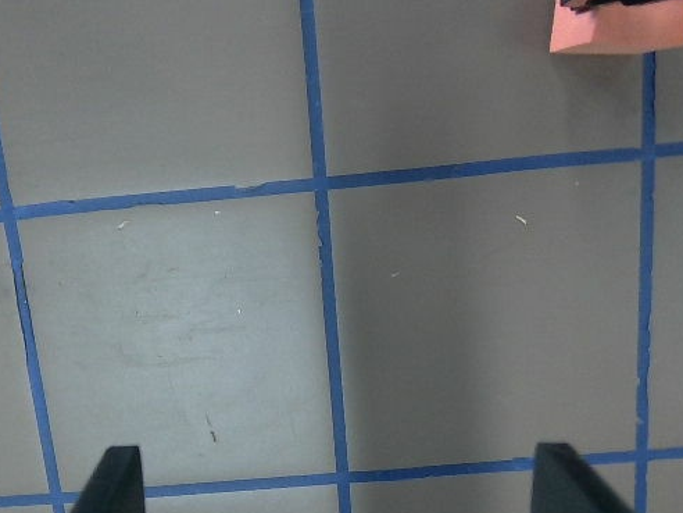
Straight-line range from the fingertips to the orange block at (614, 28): 36.9cm.
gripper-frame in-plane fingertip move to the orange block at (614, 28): 18.3cm right / 15.2cm up.
